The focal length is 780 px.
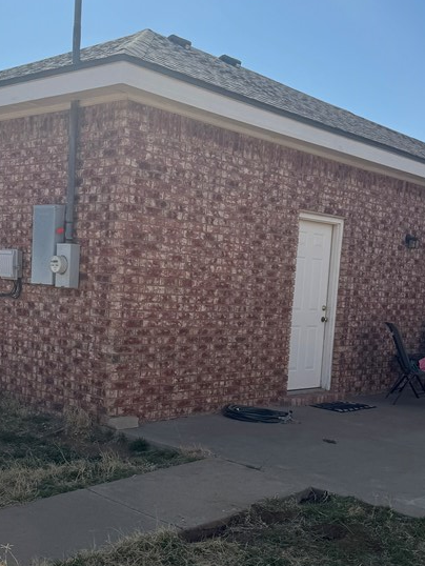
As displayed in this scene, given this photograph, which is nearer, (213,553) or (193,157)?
(213,553)

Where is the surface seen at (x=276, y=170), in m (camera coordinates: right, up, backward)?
(0.74, 1.31, -9.33)

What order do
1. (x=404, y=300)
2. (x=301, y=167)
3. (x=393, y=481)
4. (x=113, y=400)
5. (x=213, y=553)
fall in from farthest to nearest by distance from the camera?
1. (x=404, y=300)
2. (x=301, y=167)
3. (x=113, y=400)
4. (x=393, y=481)
5. (x=213, y=553)

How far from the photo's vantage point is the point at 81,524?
15.7ft

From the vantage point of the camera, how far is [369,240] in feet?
36.1

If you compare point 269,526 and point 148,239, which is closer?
point 269,526

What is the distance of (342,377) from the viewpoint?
10.8 m

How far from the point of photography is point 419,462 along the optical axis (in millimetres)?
7038

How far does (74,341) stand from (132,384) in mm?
801

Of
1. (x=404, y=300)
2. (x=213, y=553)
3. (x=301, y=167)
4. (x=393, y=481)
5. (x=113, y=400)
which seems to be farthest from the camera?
(x=404, y=300)

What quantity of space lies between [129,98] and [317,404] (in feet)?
15.5

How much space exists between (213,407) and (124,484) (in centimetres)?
296

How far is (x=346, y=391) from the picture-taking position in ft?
35.7

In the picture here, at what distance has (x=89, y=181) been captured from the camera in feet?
25.8

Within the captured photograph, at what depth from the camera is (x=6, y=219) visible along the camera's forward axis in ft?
29.3

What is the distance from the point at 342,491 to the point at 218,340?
3137 millimetres

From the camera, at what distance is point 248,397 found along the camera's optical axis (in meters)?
9.14

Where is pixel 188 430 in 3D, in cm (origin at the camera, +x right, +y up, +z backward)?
(-23, -146, -761)

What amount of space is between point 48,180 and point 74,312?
149cm

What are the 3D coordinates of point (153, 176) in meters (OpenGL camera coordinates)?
(-0.60, 1.06, -7.84)

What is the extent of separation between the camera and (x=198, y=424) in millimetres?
7947

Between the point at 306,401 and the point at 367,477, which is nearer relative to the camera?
the point at 367,477

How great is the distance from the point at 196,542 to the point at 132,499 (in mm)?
794
